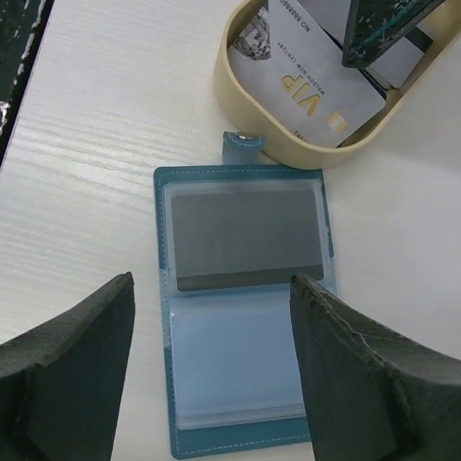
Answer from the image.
Prompt: Relative to the camera, where is the pale VIP credit card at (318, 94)? Axes are x right, y down, z forward; units are mm.
Response: (64, -87, 274)

